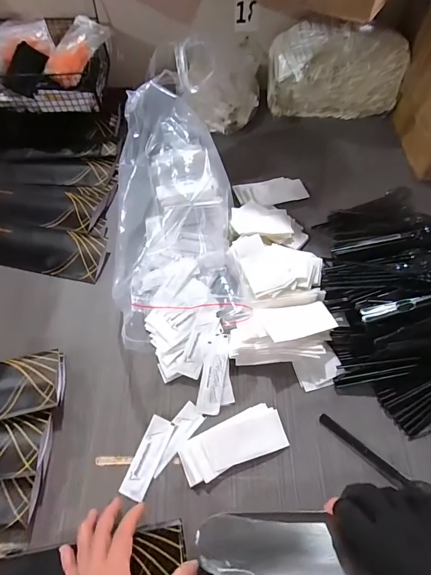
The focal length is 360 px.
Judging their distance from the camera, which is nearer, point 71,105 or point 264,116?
point 71,105

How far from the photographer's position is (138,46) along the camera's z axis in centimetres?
72.0

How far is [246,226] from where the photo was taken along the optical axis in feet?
1.895

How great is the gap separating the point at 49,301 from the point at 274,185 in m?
0.430

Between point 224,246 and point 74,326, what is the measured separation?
10.05 inches

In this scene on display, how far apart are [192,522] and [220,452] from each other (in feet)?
0.258

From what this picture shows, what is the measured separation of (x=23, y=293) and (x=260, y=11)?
0.677 metres

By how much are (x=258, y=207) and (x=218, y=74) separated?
1.065 ft

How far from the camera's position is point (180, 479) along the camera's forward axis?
421 millimetres

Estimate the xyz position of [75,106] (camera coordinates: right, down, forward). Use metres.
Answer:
(-0.261, -0.338, 0.666)

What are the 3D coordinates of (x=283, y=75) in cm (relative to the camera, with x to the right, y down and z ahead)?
(13.0, -40.4, 67.8)

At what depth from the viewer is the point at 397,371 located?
458 mm

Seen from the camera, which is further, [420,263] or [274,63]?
[274,63]

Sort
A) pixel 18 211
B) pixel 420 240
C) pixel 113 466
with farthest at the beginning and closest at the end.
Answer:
pixel 18 211
pixel 420 240
pixel 113 466

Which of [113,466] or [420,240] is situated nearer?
[113,466]

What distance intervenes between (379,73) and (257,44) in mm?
250

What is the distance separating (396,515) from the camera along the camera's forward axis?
0.312 m

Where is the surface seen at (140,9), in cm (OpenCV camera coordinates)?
(-14.1, -52.5, 67.2)

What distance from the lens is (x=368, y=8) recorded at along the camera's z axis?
54.3 centimetres

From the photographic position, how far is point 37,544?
0.390 metres

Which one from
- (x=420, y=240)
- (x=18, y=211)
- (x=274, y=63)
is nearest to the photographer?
(x=420, y=240)

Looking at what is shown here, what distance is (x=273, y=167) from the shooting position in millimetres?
676

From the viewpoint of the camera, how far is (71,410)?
0.464m
